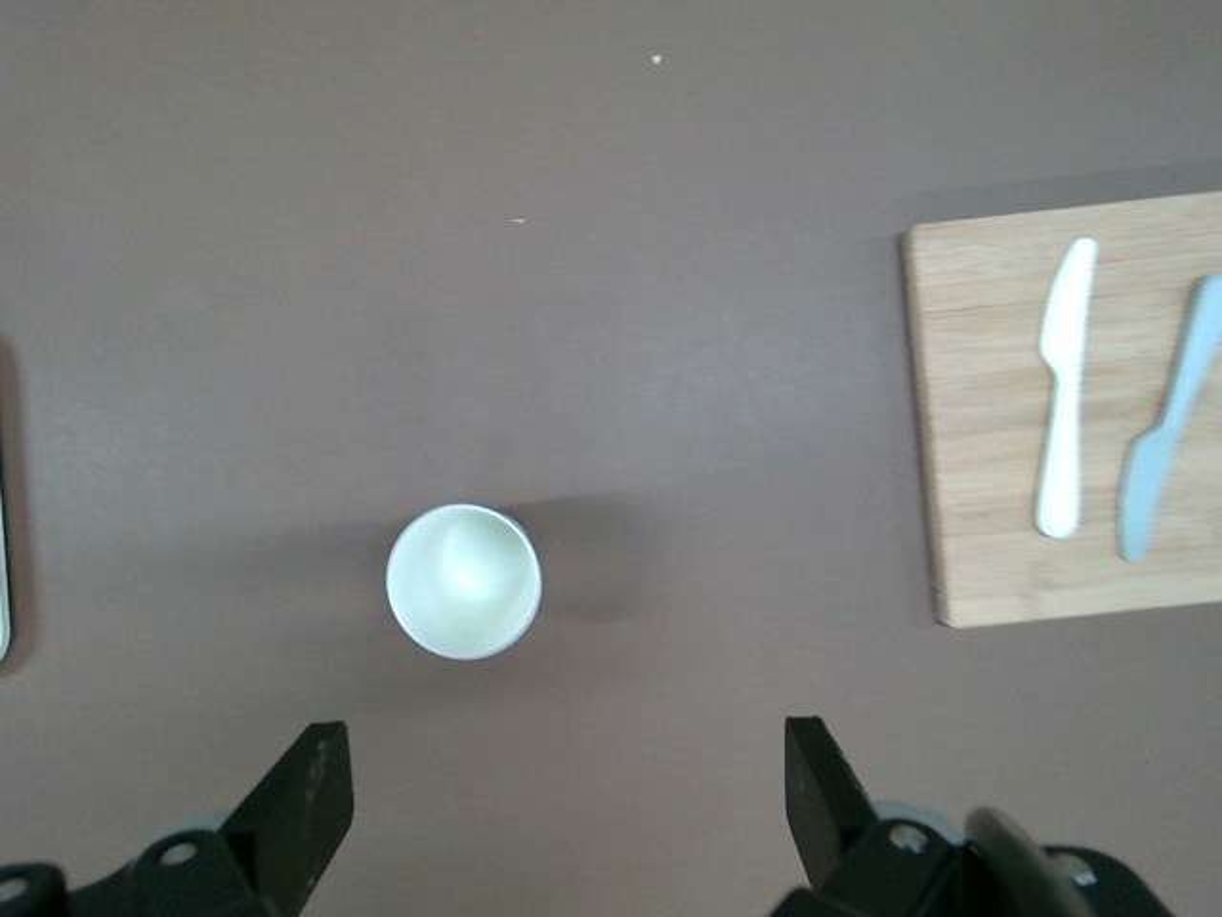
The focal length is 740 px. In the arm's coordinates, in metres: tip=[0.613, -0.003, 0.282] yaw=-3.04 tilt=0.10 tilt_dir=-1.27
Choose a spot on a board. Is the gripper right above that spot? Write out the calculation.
Board: at (982, 480)
Going straight down, the gripper lands at: (603, 554)
Gap right in the picture ~ 0.224 m
Gap up in the picture ~ 0.041 m
Picture right, in the arm's axes = (cos(yaw), sin(yaw)) = (cos(-3.04), sin(-3.04)) = (-0.995, -0.101)
Picture up, in the arm's axes = (-sin(yaw), cos(yaw)) = (0.101, -0.995)
Move = gap right * picture right + gap up * picture up = 0.224 * (-0.995, -0.101) + 0.041 * (0.101, -0.995) = (-0.219, -0.063) m
New position = tip + move = (0.613, -0.003) + (-0.219, -0.063) = (0.394, -0.066) m
Length of the move = sqrt((-0.219)**2 + (-0.063)**2) = 0.228 m
Lined up (within 0.02 m)? 0.228 >= 0.02, so no
